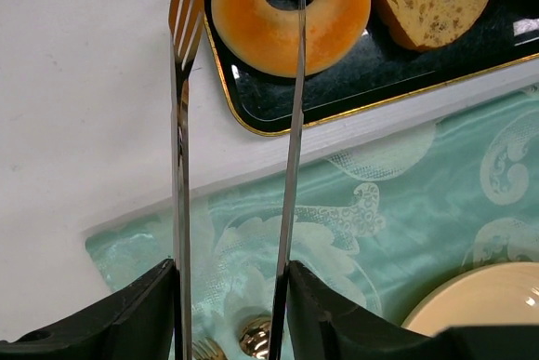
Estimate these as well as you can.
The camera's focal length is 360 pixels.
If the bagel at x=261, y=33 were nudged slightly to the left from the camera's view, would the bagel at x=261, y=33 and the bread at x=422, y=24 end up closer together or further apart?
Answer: further apart
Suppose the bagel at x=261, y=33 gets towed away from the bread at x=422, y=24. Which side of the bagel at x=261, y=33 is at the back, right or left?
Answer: right
